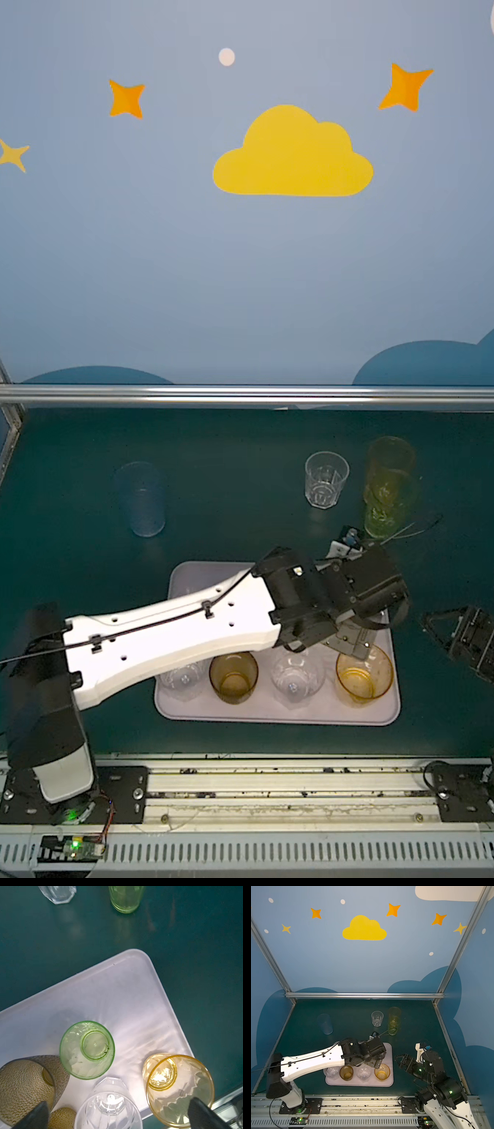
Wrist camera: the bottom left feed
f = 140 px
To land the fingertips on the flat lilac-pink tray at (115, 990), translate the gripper 0.1 cm to the left, 2.3 cm up and 20.1 cm forward.
